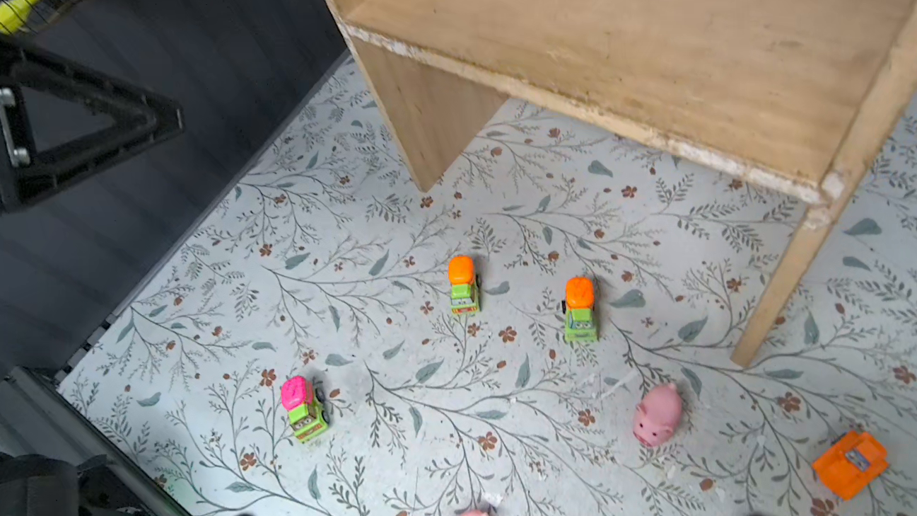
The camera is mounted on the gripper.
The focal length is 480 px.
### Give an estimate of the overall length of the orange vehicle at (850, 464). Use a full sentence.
The actual length of the orange vehicle at (850, 464) is close to 46 mm.

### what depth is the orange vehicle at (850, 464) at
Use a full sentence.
The picture puts the orange vehicle at (850, 464) at a depth of 335 mm.

